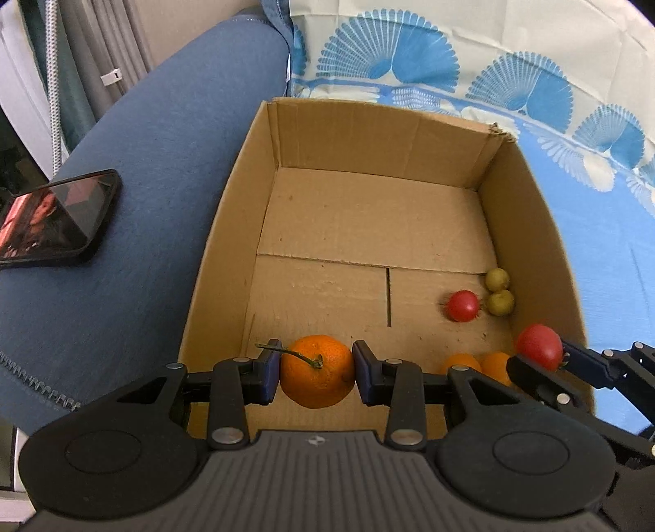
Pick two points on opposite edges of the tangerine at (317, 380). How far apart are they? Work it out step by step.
Real span ≈ 3.4 cm
Opposite edges: (317, 334), (317, 409)
Span in the image = 409 - 334 = 75 px
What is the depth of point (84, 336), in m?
0.147
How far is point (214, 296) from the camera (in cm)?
20.0
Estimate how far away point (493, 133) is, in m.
0.272
